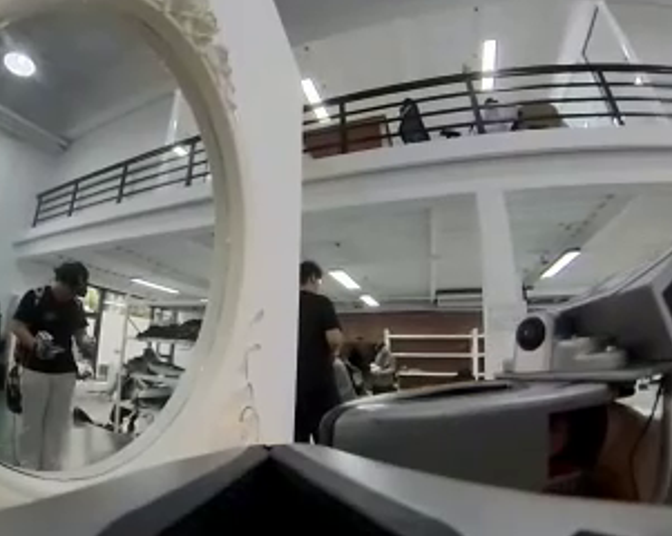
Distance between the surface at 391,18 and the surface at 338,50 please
0.58 m.
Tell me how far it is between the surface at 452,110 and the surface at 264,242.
3.32 m.
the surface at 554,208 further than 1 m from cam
Yes.
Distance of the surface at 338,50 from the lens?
3.02 m.
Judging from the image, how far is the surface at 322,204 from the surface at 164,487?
3.10 m.
